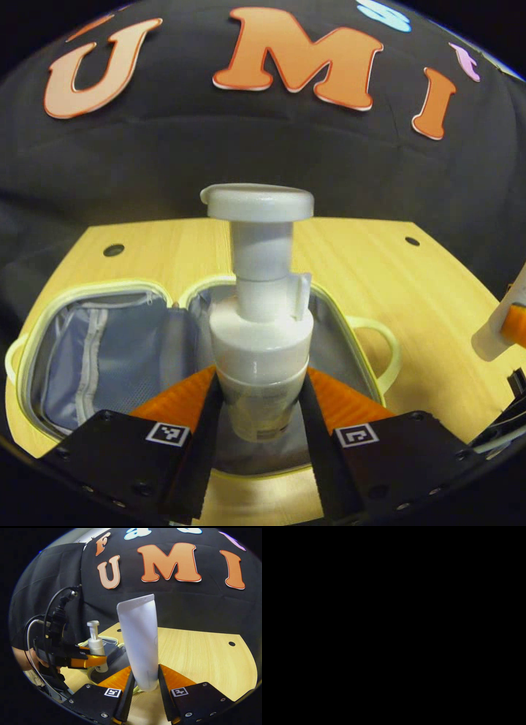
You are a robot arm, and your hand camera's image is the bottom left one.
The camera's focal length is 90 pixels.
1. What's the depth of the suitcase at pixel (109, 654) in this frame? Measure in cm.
Around 39.6 centimetres
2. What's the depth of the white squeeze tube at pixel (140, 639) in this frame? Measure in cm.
Around 8.4 centimetres
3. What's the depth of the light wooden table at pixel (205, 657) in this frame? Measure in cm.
Around 37.1 centimetres
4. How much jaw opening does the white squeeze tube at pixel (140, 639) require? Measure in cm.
Around 3.4 centimetres
